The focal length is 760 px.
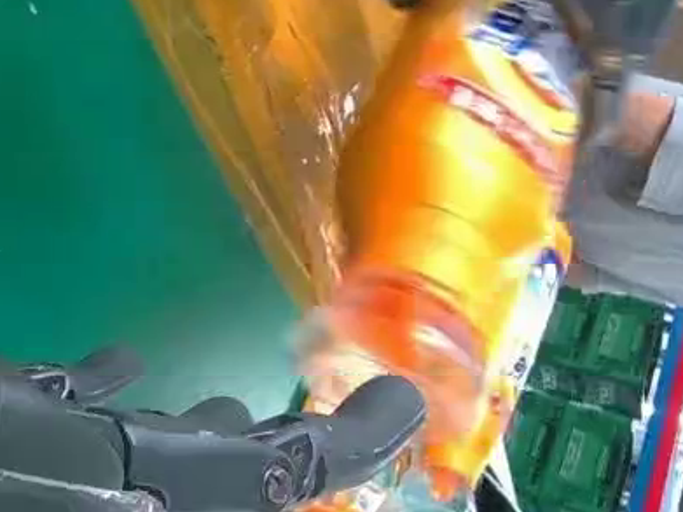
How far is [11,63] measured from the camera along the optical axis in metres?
0.247

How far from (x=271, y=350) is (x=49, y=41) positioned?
239 mm

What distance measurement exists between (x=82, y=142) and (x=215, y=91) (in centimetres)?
8.2

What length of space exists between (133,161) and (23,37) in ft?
0.249

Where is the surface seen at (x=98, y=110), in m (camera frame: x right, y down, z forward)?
(-0.097, -0.058, 0.288)

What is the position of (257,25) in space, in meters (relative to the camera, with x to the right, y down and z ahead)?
(-0.042, -0.113, 0.362)

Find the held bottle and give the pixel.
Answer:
(456, 191)

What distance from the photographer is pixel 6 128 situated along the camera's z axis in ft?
0.821

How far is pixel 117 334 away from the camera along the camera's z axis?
32.5 cm

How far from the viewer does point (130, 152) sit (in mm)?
307

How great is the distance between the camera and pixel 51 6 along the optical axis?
0.257 m

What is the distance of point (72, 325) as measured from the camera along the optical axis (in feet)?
0.982

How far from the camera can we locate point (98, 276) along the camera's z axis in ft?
1.007

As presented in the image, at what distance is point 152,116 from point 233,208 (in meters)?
0.080

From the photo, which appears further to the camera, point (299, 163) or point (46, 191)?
point (299, 163)

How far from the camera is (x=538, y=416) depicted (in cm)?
277.2

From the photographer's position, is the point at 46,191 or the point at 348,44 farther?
the point at 348,44
